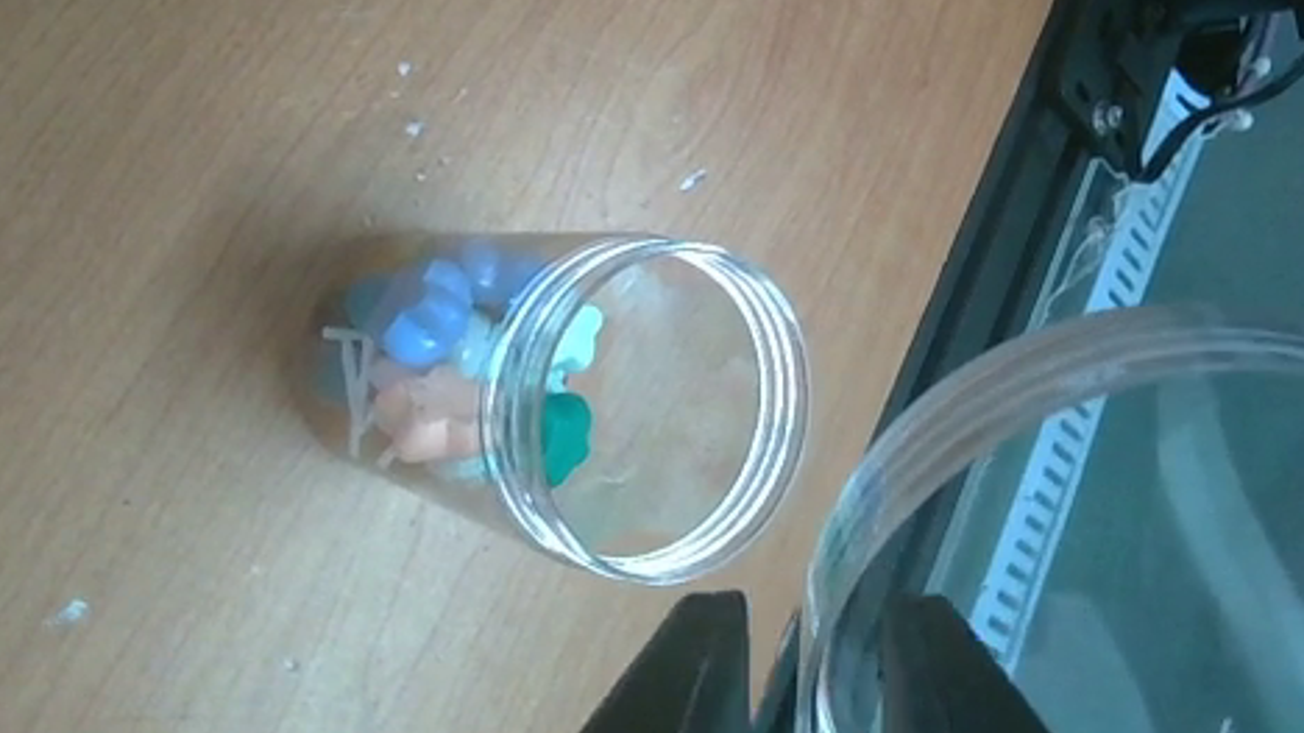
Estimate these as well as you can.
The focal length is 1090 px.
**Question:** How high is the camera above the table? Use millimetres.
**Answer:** 281 millimeters

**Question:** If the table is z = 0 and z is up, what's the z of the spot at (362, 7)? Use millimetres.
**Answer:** 0 millimeters

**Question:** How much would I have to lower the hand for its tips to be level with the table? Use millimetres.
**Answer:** 211 millimeters

